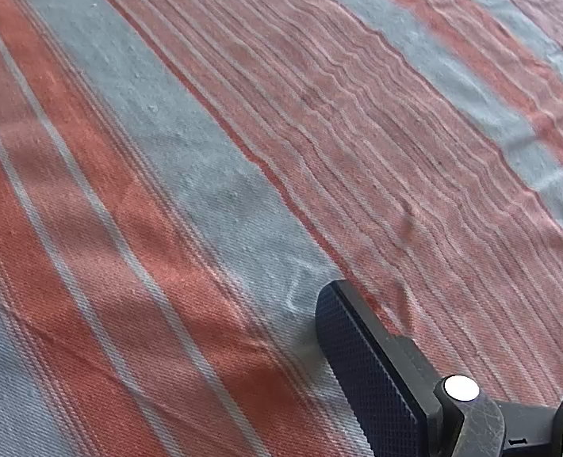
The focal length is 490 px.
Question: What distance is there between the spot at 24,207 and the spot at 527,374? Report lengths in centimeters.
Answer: About 15.8 centimeters.

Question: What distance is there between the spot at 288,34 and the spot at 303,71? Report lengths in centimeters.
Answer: About 2.0 centimeters.

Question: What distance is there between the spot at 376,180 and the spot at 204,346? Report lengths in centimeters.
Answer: About 7.4 centimeters.

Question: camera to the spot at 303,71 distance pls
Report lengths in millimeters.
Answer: About 168 millimeters.

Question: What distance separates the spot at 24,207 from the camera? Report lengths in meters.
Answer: About 0.121 meters.

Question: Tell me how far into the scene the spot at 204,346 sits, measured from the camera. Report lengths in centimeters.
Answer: About 11.8 centimeters.

